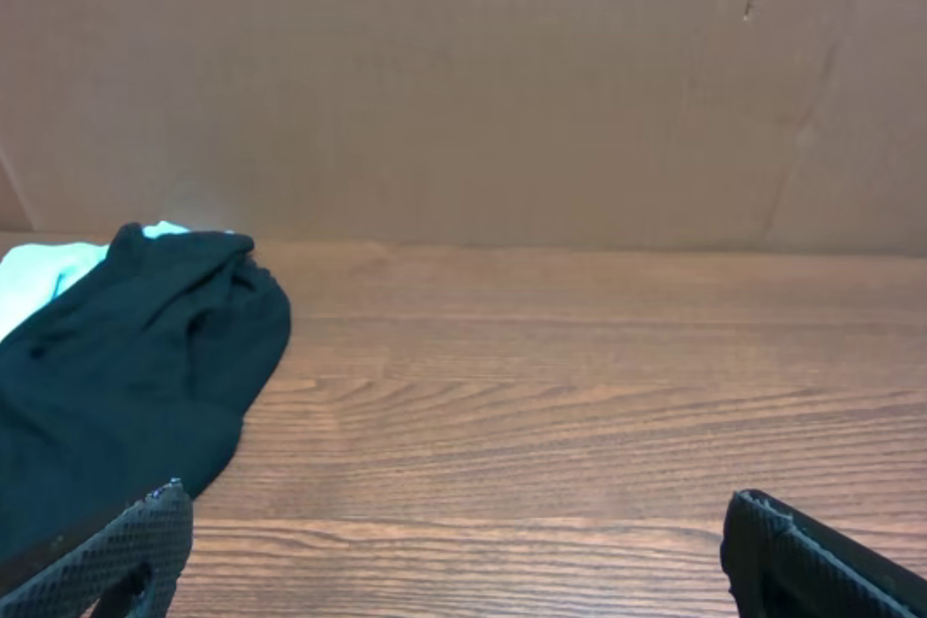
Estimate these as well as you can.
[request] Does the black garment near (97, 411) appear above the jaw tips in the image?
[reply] Yes.
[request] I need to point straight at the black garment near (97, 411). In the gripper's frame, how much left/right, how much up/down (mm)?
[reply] The in-plane displacement from the gripper axis to the black garment near (97, 411) amounts to 212 mm to the left and 123 mm down.
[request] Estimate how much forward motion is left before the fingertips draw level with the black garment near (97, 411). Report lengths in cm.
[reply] Along where the gripper points, the separation between its tips and the black garment near (97, 411) is 19 cm.
